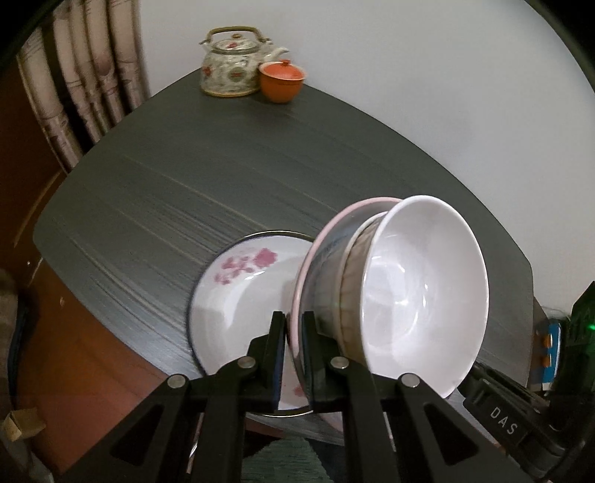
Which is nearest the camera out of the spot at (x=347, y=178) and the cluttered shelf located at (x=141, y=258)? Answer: The camera can't see the cluttered shelf from here.
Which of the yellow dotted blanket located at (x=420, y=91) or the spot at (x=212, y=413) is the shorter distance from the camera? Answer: No yellow dotted blanket in view, so I can't say.
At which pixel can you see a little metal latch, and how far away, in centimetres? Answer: No little metal latch in view, so I can't say.
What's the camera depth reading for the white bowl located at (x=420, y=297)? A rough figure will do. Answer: Depth: 15 centimeters.
